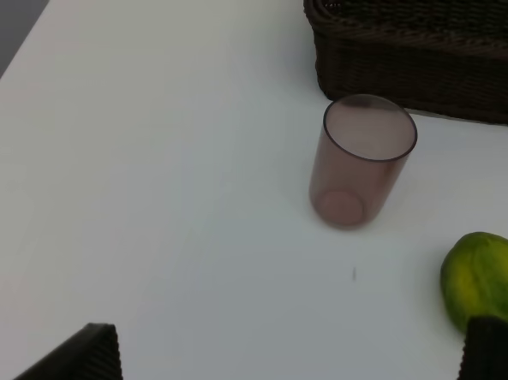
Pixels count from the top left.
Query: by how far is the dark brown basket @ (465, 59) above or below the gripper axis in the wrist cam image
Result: Up: 0.017 meters.
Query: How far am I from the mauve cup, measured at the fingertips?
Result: 0.301 meters.
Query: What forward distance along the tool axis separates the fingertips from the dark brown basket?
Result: 0.370 meters.
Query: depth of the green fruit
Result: 0.362 meters.
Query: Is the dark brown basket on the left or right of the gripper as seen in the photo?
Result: Right.
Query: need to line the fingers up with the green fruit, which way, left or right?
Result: Right.
